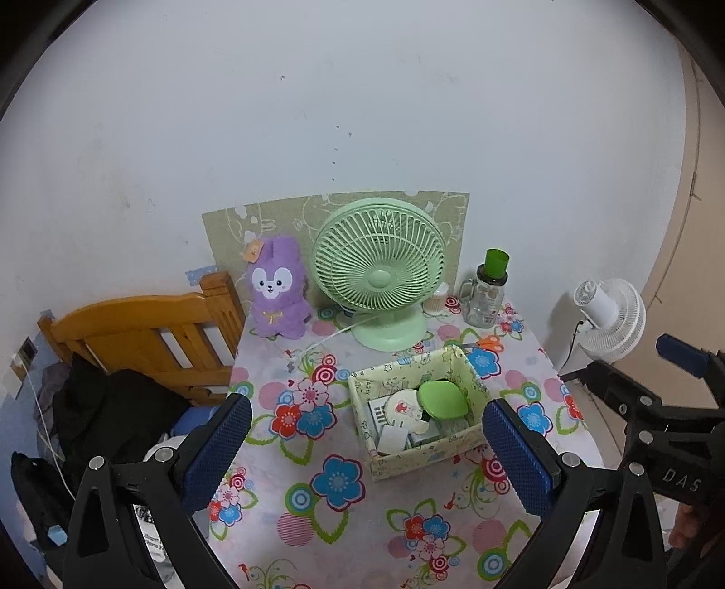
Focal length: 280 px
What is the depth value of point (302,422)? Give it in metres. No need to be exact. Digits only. 0.46
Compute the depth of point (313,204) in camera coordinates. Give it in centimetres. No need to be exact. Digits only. 54
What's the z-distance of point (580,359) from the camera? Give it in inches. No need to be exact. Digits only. 45
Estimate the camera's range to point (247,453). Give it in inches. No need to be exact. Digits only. 16
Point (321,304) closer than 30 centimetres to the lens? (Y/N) N.
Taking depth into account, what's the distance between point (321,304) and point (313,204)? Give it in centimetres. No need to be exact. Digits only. 26
